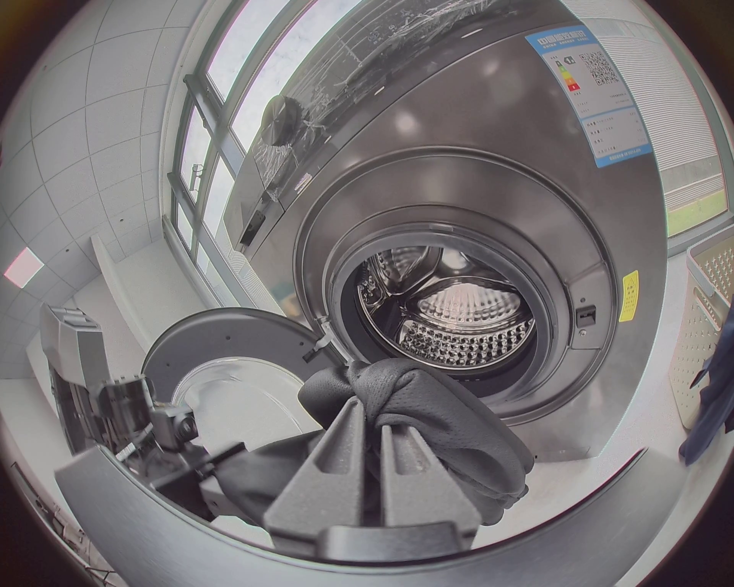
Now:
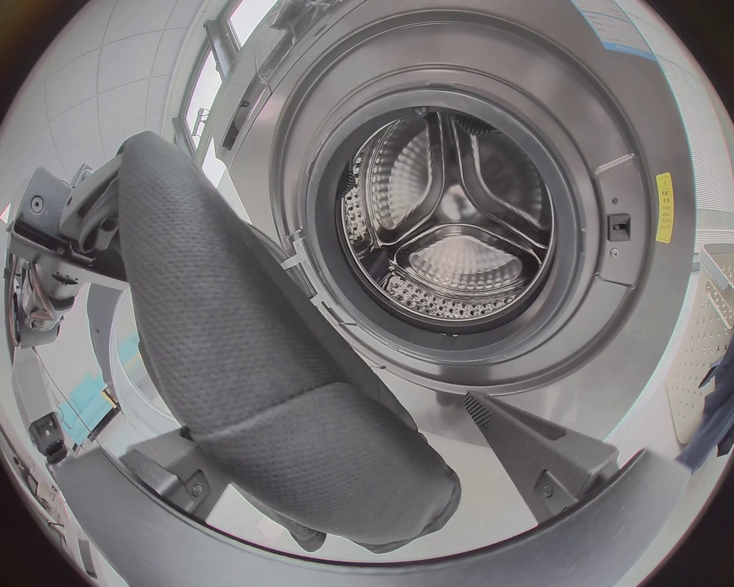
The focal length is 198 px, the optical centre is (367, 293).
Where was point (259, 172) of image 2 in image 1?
[282, 271]
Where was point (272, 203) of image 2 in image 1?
[298, 295]
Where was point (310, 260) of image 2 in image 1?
[338, 337]
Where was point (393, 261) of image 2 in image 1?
[404, 308]
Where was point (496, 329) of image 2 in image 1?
[497, 378]
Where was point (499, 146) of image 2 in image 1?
hidden
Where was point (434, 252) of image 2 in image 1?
[440, 297]
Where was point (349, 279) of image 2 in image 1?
[372, 348]
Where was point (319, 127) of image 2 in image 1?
[335, 246]
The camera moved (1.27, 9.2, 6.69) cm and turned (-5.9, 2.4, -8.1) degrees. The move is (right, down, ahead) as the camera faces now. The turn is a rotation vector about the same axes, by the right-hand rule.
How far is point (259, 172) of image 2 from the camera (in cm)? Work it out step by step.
Same point in image 1: (282, 271)
Lens distortion: too large to triangulate
Estimated depth: about 25.6 cm
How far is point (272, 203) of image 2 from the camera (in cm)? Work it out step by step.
Same point in image 1: (298, 295)
Lens distortion: too large to triangulate
Estimated depth: about 28.1 cm
